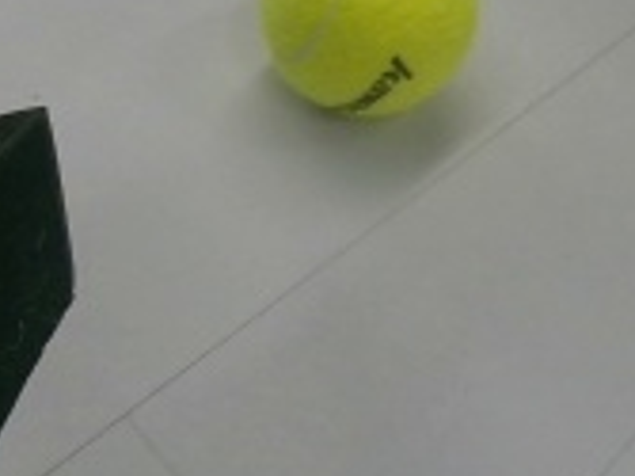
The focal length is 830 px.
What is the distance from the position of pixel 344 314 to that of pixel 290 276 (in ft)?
0.062

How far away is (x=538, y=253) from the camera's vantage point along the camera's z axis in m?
0.244

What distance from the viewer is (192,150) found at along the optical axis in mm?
257

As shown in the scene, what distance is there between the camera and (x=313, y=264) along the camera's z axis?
0.236 meters

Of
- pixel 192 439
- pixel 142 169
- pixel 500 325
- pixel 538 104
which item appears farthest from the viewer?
pixel 538 104

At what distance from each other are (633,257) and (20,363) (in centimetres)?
20.3

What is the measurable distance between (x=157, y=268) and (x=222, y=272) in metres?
0.018

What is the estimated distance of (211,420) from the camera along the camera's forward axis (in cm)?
20.8

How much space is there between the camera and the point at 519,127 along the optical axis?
0.894 ft

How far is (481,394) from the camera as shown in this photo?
0.217 metres

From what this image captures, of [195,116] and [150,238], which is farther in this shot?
[195,116]

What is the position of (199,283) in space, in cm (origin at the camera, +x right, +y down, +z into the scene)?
(-3.2, 1.2, 23.0)

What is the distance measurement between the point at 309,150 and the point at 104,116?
2.58 inches

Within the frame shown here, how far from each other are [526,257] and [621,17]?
125 millimetres

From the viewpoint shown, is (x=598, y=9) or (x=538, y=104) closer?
(x=538, y=104)

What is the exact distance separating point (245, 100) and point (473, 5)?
7.9 centimetres

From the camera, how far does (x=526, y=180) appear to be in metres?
0.260

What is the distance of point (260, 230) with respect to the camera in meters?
0.242

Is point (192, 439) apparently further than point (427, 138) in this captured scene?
No

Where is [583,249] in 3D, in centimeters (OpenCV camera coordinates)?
(8.1, 0.3, 24.6)

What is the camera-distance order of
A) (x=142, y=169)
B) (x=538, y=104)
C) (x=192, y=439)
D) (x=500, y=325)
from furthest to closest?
(x=538, y=104) → (x=142, y=169) → (x=500, y=325) → (x=192, y=439)

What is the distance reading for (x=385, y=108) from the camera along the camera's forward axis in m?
0.248

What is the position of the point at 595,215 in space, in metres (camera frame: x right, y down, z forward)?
(0.087, -0.007, 0.254)
